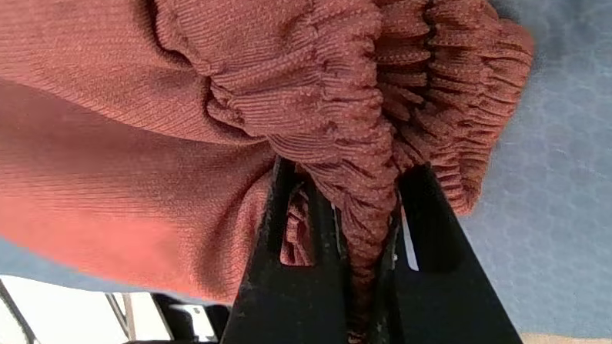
Please report the distance between the lens and the point at (576, 259). Roughly is fine. Reply in plain English.

Its depth is about 162 millimetres.

Is the gathered elastic waistband at (301, 6) more than 40 millimetres from where the picture was taken? Return a boolean.

true

Is the point at (559, 131) less than 60 millimetres from the camera? Return a boolean.

false

Which is farther away in this picture, the point at (384, 77) or the point at (122, 199)? Reply in plain English.

That would be the point at (122, 199).

For this image, is the point at (369, 168) less than 50 millimetres away from the camera? Return a boolean.

false

What's the depth to the point at (215, 58)? Roughly is fine. Reply in plain English.

Maybe 94 millimetres.

Would you say the point at (390, 192) lies more than 200 millimetres from where the camera is? Return a boolean.

false

How far would I have to move to get from the point at (122, 199) to the gathered elastic waistband at (301, 6) in a straight line? Roughly is fine. Reply in plain English.

About 82 millimetres apart.

